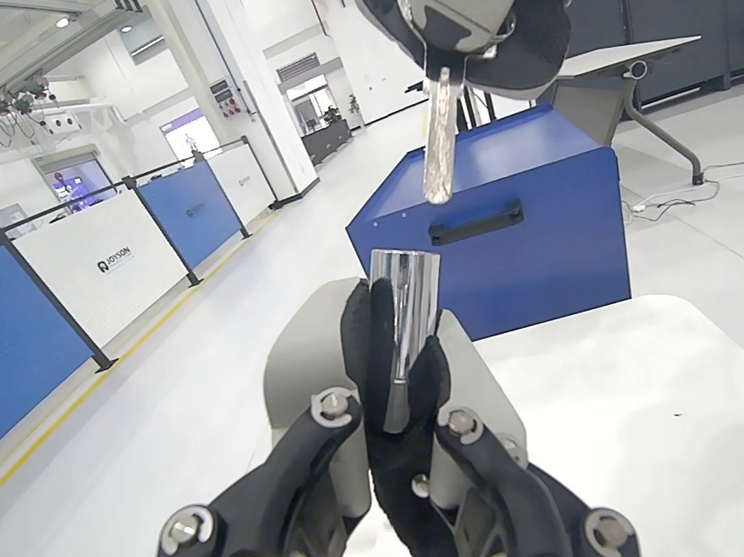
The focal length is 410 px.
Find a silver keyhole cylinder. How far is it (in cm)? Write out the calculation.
Pixel: (412, 275)
Edge pixels: (399, 431), (405, 251)
Apparent size = sqrt((405 - 399)^2 + (431 - 251)^2) = 180 px
Real size ≈ 4.9 cm
Distance from the camera = focal length * real size / apparent size = 410 * 4.9 / 180 = 11.2 cm
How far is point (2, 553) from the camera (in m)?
1.59
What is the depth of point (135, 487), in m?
1.66
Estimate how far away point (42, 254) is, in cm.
282.2
